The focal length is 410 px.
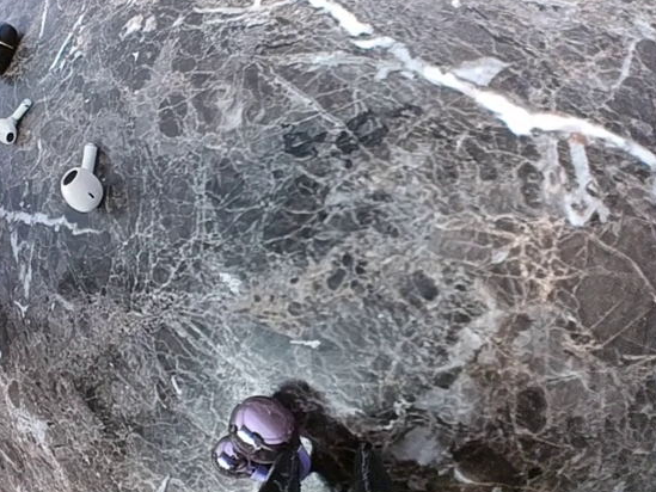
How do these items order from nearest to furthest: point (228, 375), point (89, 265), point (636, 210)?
point (636, 210) < point (228, 375) < point (89, 265)

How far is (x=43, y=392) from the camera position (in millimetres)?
155

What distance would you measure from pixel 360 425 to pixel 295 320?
3.2cm

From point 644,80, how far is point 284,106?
10.1 cm

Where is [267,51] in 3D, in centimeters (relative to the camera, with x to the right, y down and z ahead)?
(-2.0, -6.3, 12.3)

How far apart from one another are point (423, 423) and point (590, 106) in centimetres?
8.8

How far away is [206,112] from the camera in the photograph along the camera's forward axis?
5.08 inches

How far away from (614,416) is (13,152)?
0.30m

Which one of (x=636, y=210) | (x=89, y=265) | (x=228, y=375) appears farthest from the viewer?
(x=89, y=265)

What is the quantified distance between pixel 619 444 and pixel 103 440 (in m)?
0.17

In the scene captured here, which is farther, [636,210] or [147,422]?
[147,422]

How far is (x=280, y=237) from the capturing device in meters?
0.11

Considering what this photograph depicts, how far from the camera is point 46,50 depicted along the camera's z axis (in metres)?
0.20

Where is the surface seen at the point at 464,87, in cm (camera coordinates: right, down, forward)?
(3.5, -4.1, 9.6)

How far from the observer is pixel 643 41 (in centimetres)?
7.7

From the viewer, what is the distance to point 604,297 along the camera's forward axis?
0.08 meters

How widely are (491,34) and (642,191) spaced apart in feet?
0.18

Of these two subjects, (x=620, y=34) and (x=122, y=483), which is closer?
(x=620, y=34)

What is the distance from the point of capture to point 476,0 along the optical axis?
9.7 centimetres

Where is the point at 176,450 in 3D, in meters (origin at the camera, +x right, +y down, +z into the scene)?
(-0.051, 0.068, 0.118)

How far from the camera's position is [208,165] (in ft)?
0.41

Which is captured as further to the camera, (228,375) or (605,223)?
(228,375)

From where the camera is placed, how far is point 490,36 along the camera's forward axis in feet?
0.31
